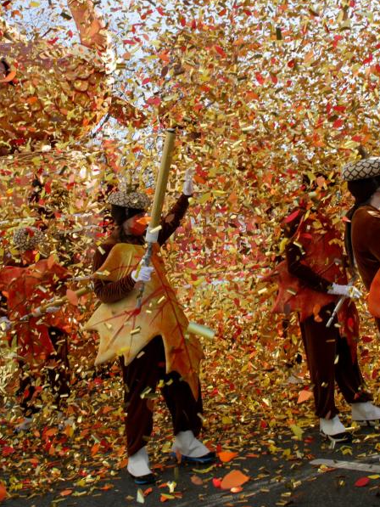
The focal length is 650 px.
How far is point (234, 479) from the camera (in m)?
4.051
